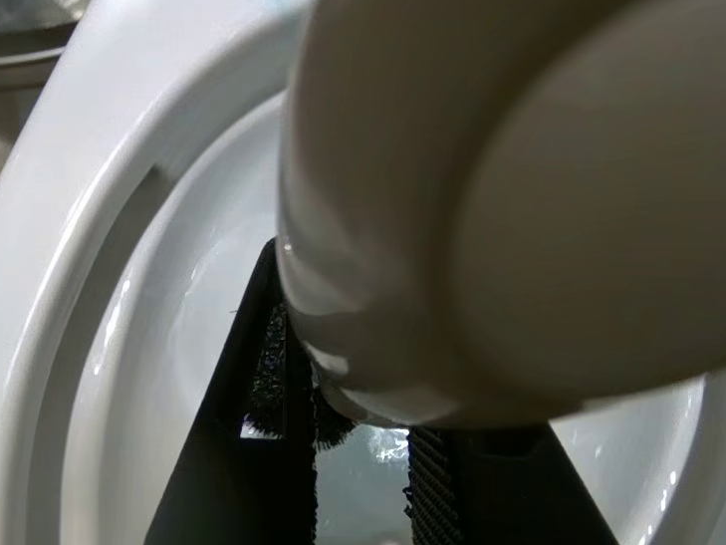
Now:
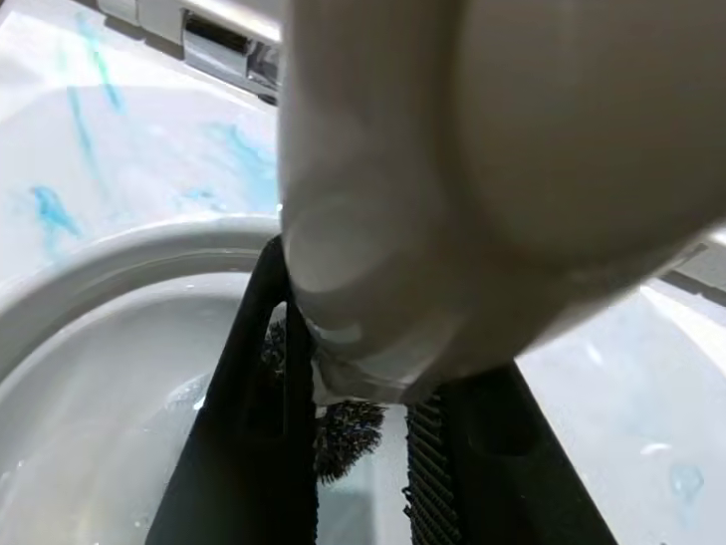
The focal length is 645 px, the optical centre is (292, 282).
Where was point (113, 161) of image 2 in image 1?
out of view
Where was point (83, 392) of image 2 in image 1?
[271, 179]
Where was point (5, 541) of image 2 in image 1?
[194, 315]
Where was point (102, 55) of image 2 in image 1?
out of view
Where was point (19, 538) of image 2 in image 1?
[206, 315]
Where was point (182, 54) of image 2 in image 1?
out of view
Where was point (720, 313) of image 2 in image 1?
out of view
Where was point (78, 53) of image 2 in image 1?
out of view
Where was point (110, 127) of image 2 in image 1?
out of view
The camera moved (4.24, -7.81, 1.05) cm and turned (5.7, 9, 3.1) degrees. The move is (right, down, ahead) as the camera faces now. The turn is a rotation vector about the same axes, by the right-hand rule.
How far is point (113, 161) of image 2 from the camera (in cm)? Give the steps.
Match in image 1: out of view, so can't triangulate
Depth by eye: about 27.1 cm
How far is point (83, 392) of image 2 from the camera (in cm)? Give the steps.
Match in image 1: (271, 179)
Lens distortion: small
Without the rotation = (271, 179) rotated by (-5.7, -9, -3.1) degrees = (165, 247)
Shift in y = 247 - 392 = -145 px
Pixels from centre = 247 - 282 = -35 px
Depth = (focal length * move down - pixels from centre * move ahead) / shift = (645 * (-7.81) - (-35) * 1.05) / (-145) = (-5037.45 - (-36.75)) / (-145) = -5000.7 / (-145) = 34.5 cm
